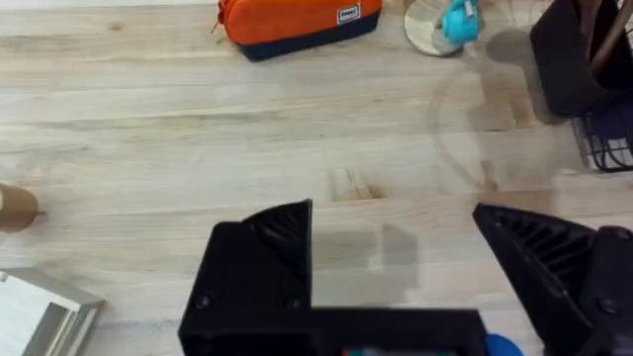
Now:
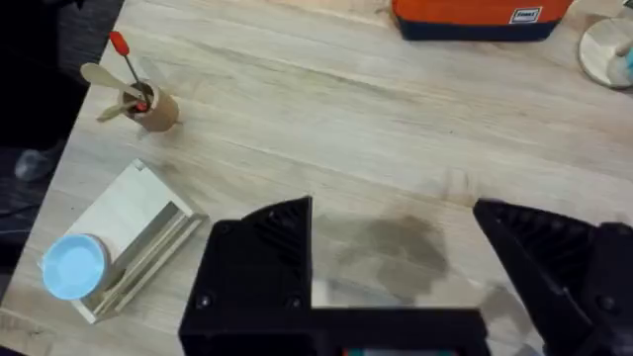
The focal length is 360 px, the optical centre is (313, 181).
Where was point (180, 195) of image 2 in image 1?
[60, 291]
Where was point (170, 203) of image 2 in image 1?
[51, 304]
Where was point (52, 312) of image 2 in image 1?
out of view
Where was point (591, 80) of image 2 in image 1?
[424, 54]
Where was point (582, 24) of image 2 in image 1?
[401, 8]
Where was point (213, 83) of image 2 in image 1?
[68, 160]
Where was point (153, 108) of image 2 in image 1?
[1, 209]
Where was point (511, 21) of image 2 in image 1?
[338, 21]
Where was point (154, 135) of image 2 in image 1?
[16, 236]
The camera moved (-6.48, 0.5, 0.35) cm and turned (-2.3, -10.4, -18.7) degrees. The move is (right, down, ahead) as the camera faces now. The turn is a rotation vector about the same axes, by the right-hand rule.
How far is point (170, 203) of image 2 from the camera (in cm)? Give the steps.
In image 1: (51, 304)
Lens distortion: small
Without the rotation = (51, 304) rotated by (2.3, 10.4, 18.7) degrees = (121, 206)
Parallax in x = 121 - 170 = -49 px
Pixels from centre = 121 - 313 = -192 px
Depth = (focal length × move right - pixels from centre × move ahead) / parallax = (360 × (-6.48) - (-192) × 0.35) / (-49) = (-2332.8 - (-67.2)) / (-49) = -2265.6 / (-49) = 46.2 cm
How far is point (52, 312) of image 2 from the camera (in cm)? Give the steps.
In image 1: out of view, so can't triangulate
Depth ≈ 50.3 cm
